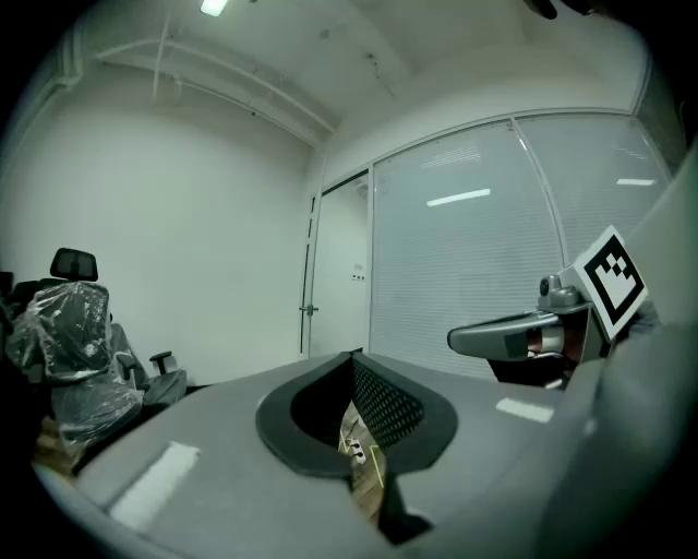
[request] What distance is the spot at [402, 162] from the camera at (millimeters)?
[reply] 1108 millimeters
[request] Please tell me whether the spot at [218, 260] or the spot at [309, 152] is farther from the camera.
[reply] The spot at [309, 152]
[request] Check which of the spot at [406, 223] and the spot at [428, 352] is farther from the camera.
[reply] The spot at [406, 223]
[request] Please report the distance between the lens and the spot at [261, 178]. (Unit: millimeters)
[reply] 1549 millimeters
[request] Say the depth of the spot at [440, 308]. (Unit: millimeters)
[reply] 871 millimeters
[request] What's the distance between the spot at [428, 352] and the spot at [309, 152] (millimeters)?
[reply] 2764 millimeters
